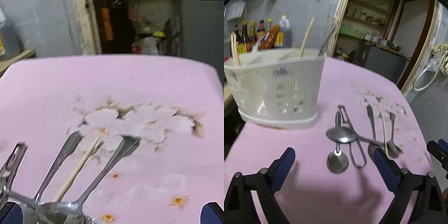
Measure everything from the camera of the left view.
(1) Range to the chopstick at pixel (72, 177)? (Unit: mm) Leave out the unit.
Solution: 217
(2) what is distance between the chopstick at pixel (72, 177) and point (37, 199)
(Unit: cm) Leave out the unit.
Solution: 5
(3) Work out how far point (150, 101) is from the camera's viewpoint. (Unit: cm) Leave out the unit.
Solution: 34
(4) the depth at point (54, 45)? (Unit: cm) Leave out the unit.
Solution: 78
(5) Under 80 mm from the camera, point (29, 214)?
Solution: No
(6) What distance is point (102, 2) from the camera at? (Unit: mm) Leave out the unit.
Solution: 1248
